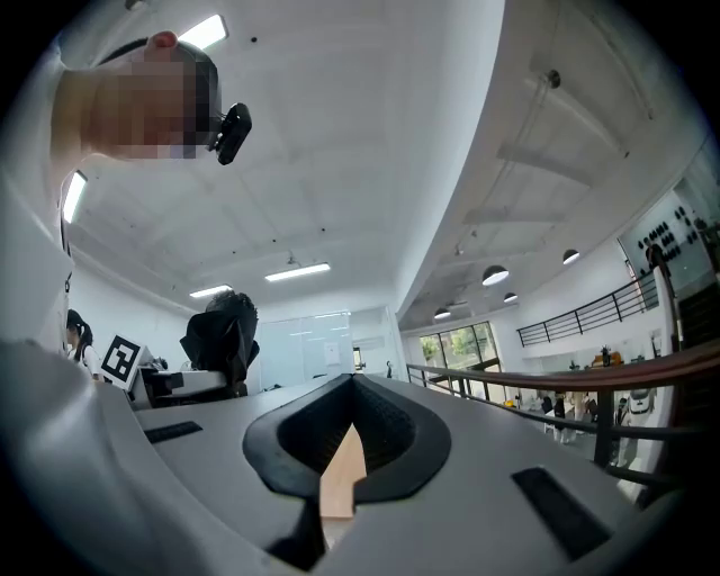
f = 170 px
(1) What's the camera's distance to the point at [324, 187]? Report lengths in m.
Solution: ~1.603 m
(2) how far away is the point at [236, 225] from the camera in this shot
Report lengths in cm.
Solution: ~179.6 cm
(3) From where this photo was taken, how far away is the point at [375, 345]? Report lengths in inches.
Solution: ~142.4 in
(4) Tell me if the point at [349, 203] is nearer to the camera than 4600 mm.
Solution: yes
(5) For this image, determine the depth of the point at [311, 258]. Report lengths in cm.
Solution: ~249.0 cm
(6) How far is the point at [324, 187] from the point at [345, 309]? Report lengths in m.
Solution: ~1.713 m
